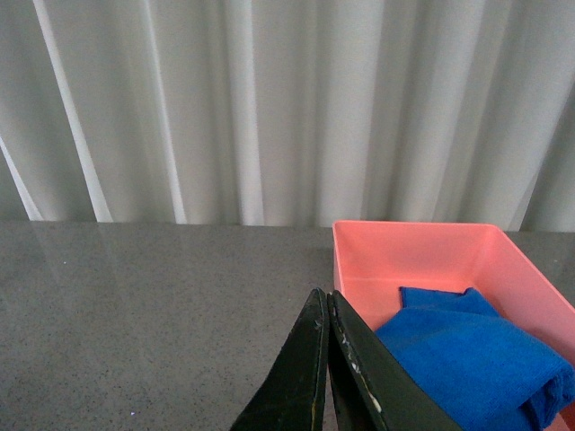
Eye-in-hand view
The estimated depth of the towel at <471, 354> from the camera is 14 in.
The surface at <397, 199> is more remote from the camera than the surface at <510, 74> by 6 in.
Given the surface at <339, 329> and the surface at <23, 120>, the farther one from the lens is the surface at <23, 120>.
